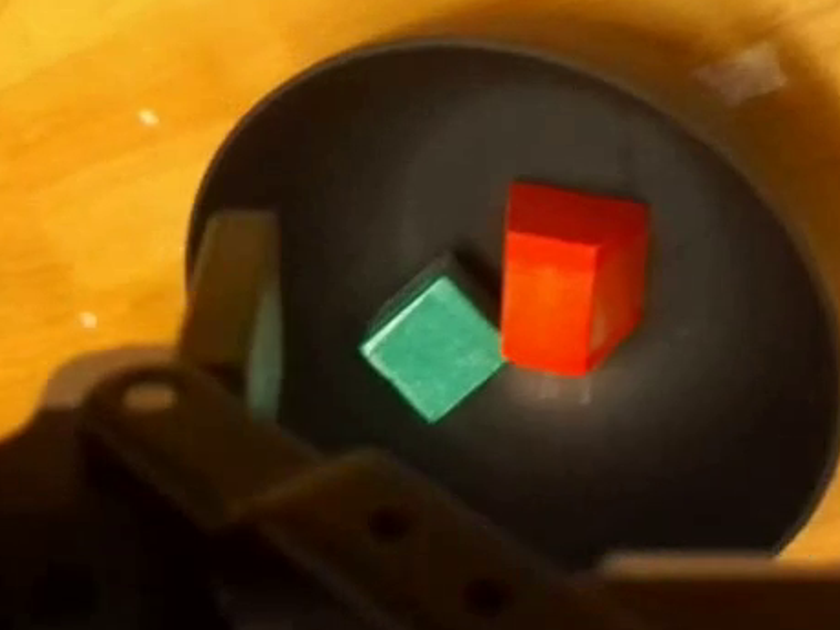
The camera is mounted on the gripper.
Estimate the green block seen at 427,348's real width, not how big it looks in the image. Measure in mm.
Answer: 36 millimetres
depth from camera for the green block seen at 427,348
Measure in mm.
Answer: 388 millimetres
